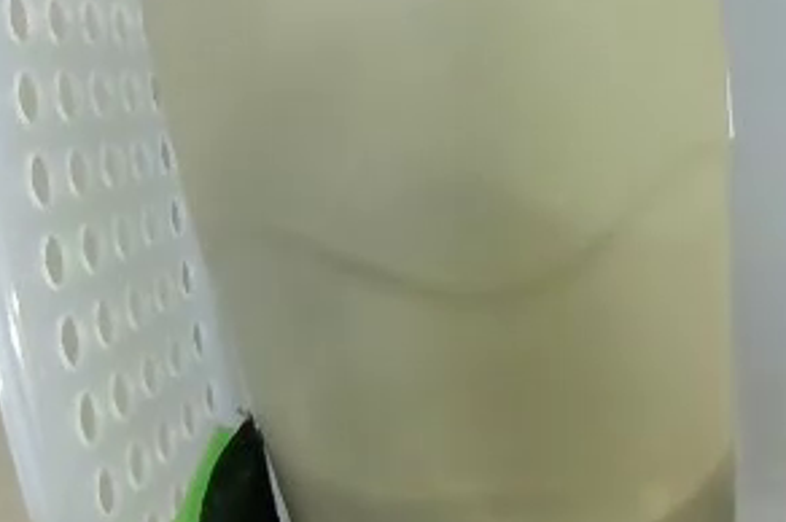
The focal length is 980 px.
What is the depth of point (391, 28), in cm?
9.7
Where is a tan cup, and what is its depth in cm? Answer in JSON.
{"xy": [437, 39], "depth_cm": 9.8}
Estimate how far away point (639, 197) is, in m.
0.114
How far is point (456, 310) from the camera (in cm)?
11.0
